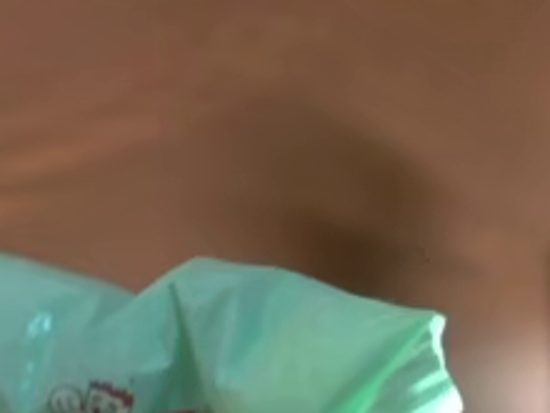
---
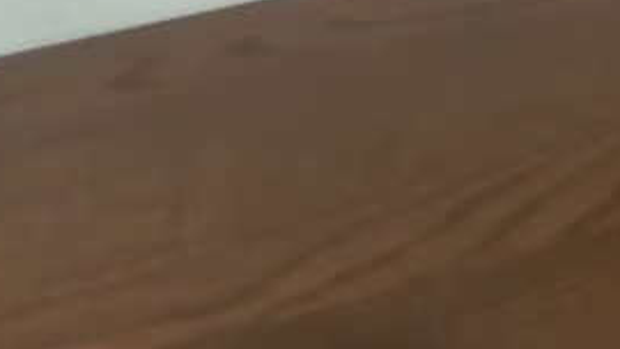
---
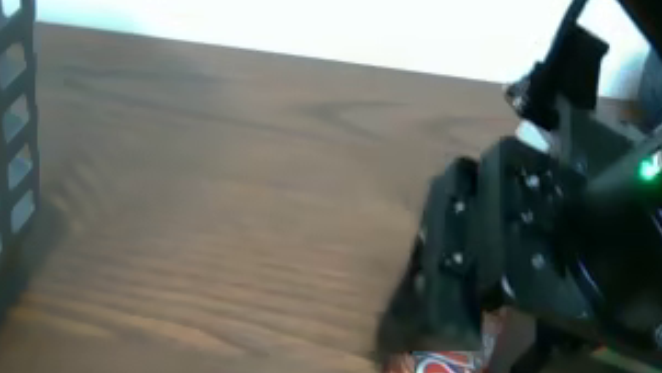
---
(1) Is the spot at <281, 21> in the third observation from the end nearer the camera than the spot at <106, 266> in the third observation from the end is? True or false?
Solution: false
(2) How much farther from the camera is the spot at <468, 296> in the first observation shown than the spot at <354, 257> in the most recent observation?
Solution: 20.5 centimeters
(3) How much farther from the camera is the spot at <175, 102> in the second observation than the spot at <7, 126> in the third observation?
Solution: 20.8 centimeters
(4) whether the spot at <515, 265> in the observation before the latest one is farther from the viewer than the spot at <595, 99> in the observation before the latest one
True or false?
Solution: false
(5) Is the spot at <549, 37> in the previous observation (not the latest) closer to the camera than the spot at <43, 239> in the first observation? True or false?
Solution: false
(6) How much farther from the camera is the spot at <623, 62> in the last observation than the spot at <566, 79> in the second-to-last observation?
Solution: 13.3 centimeters
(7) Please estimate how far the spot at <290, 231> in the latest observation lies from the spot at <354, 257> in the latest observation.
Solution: 4.1 centimeters
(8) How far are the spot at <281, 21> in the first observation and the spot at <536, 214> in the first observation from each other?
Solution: 28.5 centimeters
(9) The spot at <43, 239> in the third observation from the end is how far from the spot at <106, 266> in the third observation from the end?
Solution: 3.5 centimeters
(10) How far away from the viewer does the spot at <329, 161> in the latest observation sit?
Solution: 47.6 centimeters
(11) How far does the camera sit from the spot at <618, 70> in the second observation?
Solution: 46.0 centimeters
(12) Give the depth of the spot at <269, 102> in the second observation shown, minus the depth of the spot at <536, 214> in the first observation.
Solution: -21.3 centimeters
